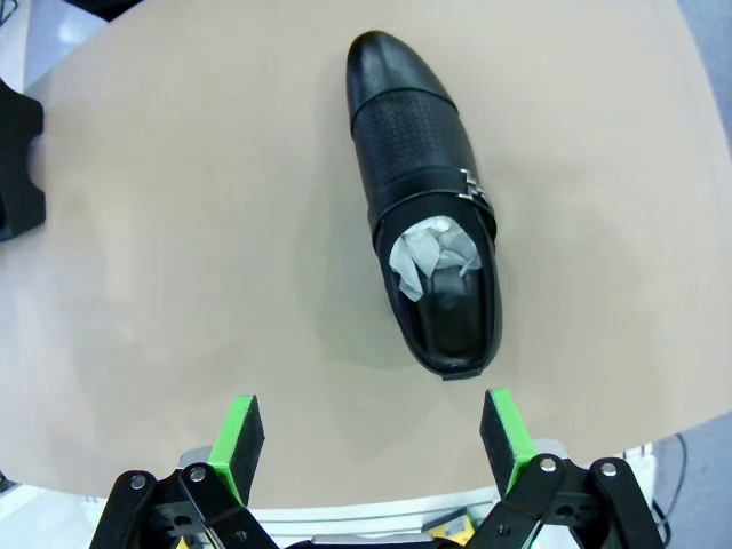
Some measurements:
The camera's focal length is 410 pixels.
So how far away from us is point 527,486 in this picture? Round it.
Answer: 8 cm
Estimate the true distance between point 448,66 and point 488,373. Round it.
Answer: 27 cm
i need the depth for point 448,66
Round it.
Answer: 31 cm
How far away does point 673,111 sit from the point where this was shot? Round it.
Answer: 28 cm
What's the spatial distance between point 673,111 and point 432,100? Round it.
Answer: 23 cm
